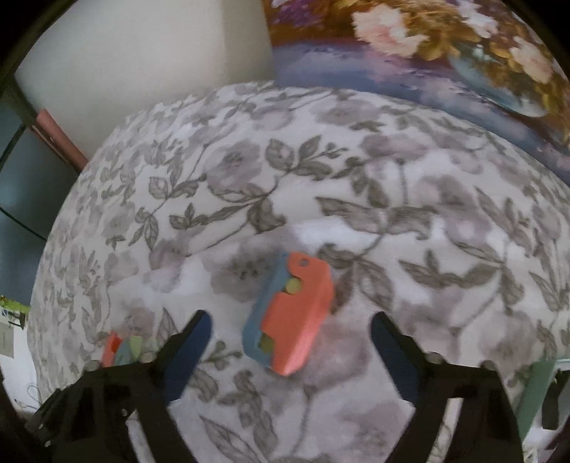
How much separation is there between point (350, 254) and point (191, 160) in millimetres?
202

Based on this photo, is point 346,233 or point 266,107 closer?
point 346,233

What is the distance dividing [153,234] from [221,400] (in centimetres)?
16.3

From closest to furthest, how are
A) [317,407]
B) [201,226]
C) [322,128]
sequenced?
[317,407] → [201,226] → [322,128]

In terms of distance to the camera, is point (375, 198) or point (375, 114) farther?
point (375, 114)

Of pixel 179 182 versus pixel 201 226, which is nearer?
pixel 201 226

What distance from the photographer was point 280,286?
127 mm

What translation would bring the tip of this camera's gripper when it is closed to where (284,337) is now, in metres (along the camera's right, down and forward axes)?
(-0.003, 0.011, -0.015)

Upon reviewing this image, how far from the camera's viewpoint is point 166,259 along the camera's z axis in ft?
0.56

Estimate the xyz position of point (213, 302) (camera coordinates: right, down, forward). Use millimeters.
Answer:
(-55, 37, 149)

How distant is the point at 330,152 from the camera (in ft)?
0.60

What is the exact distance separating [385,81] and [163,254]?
0.32 meters

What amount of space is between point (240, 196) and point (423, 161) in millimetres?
170

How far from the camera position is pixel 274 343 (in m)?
0.11

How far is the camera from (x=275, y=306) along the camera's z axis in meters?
0.12

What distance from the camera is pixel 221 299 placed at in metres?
0.15

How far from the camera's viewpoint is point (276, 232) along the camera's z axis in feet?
0.51

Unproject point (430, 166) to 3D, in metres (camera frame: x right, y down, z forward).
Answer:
(0.127, -0.077, 0.157)

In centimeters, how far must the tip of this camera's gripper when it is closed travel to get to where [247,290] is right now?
3.6

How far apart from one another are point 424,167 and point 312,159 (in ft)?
0.34

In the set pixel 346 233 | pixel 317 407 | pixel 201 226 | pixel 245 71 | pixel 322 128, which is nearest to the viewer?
pixel 317 407

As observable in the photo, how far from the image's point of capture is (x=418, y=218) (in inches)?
5.59

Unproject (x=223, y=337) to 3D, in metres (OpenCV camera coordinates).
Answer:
(-0.046, 0.060, 0.139)

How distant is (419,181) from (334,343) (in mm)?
145

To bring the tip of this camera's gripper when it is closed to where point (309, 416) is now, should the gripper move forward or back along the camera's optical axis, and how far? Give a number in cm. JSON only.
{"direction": "back", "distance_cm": 2.0}

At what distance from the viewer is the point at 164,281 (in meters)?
0.16

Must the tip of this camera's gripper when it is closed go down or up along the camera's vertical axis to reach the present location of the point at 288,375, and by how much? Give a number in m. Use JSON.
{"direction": "down", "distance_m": 0.042}
